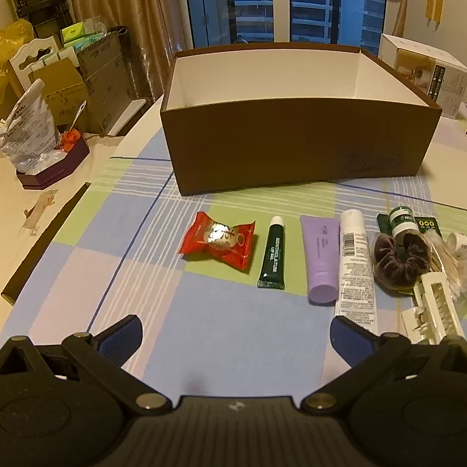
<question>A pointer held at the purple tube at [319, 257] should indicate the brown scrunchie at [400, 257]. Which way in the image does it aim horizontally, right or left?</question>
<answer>right</answer>
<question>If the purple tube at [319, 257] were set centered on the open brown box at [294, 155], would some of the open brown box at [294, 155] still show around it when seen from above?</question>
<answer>yes</answer>
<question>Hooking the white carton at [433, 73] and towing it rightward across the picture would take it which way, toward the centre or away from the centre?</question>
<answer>away from the centre</answer>
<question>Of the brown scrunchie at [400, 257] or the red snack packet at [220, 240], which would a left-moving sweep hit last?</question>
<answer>the red snack packet</answer>
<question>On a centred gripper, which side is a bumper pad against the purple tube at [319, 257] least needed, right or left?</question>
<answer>left</answer>
